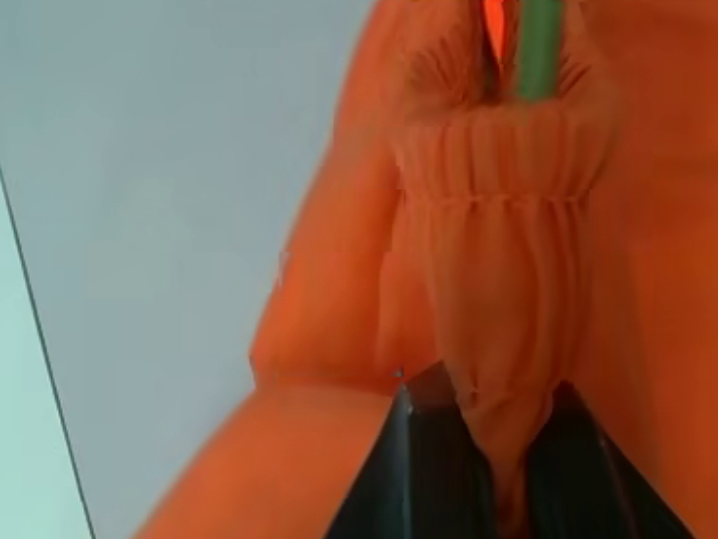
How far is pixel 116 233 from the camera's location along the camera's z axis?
31.4 cm

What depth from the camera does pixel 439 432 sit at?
0.223 feet

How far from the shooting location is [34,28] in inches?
14.12

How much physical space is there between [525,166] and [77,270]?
280 millimetres

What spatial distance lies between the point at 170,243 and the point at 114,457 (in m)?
0.084

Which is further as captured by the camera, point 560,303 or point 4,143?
point 4,143

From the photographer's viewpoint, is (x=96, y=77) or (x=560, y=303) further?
(x=96, y=77)

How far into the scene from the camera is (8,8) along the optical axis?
368 millimetres

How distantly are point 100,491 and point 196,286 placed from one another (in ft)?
0.280

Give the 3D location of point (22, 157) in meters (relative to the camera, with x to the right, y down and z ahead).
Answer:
(-0.143, -0.047, 0.344)

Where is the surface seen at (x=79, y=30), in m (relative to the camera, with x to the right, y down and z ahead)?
(-0.118, -0.101, 0.346)

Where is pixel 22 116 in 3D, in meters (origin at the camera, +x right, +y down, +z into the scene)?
(-0.145, -0.066, 0.350)

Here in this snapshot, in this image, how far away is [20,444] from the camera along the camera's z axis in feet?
1.020

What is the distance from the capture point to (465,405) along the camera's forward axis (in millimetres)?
69

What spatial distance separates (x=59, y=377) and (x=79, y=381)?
0.010m

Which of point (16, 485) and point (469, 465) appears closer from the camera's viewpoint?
point (469, 465)

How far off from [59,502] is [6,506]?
28mm

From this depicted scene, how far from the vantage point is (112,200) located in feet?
1.044

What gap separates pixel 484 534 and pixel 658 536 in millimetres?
16

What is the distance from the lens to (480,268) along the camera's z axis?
69 millimetres

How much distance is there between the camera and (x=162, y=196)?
30.7cm
